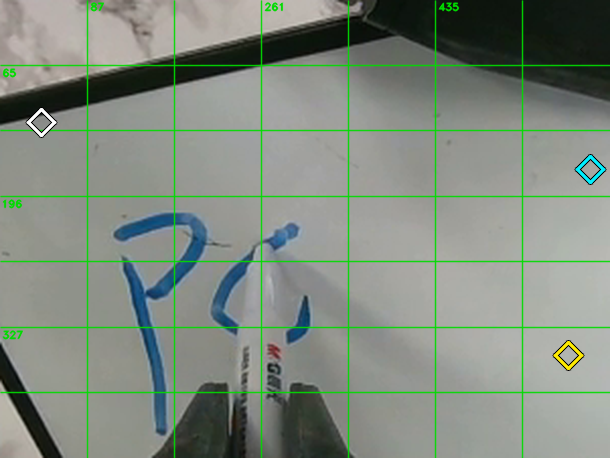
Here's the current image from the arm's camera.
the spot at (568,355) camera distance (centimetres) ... 19.1
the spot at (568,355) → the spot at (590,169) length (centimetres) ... 4.9
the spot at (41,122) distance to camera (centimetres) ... 17.5
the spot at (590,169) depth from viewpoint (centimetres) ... 16.9
